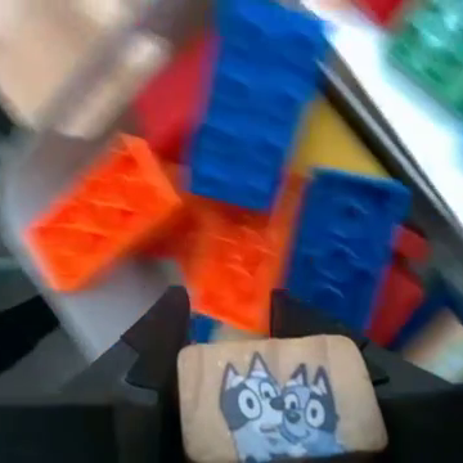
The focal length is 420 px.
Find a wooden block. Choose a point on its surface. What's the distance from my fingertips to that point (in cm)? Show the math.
Where the fingertips would meet: pixel (235, 306), depth ≈ 10.9 cm
Wooden block: pixel (283, 391), depth ≈ 5.3 cm
Forward = object depth - fingertip depth = 5.3 - 10.9 = -5.6 cm
Right of the fingertips ≈ 0.1 cm
Down from the fingertips ≈ 0.1 cm
Straight-line distance = √(forward² + right² + down²) = √((-5.6)² + 0.1² + 0.1²) = 5.6 cm
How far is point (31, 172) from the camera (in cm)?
18.0
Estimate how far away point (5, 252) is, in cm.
138.1
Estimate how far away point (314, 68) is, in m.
0.124
